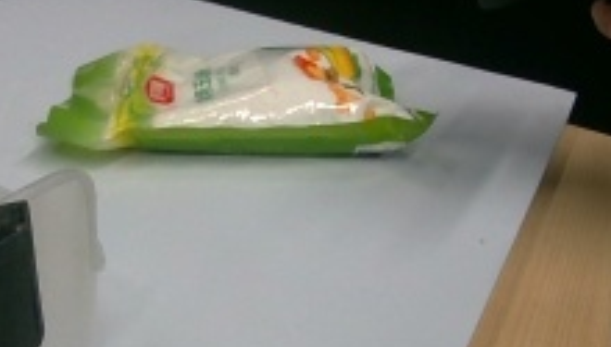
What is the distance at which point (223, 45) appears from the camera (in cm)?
52.4

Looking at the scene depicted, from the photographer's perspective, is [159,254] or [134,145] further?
[134,145]

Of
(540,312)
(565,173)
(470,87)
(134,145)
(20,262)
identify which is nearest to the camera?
(20,262)

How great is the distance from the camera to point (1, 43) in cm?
46.6

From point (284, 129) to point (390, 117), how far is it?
62 mm

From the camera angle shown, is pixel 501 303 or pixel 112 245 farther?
pixel 501 303

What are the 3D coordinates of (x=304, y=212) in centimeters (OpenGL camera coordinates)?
(-0.1, -2.0, -30.9)

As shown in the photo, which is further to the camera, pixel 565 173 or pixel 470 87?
pixel 470 87

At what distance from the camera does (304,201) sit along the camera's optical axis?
1.042 ft

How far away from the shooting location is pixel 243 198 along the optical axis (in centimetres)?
31.2

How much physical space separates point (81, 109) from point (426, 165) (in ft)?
0.671

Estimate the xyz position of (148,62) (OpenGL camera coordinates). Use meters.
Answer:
(-0.105, 0.074, -0.401)

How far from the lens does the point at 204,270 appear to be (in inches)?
10.12

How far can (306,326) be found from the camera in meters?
0.236

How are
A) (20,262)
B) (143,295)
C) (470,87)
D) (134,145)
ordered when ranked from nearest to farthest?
(20,262) → (143,295) → (134,145) → (470,87)

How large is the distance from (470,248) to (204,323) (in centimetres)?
14.1

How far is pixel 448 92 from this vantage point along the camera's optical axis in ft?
1.588

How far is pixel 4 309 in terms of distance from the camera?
0.249 feet

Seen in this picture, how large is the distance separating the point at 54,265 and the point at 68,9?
1.569ft

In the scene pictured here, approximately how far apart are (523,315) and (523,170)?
12.0cm

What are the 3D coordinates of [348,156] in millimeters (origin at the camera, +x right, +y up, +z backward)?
(26, 10, -369)

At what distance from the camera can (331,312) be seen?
0.806 ft

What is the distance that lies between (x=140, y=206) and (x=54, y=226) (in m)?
0.159
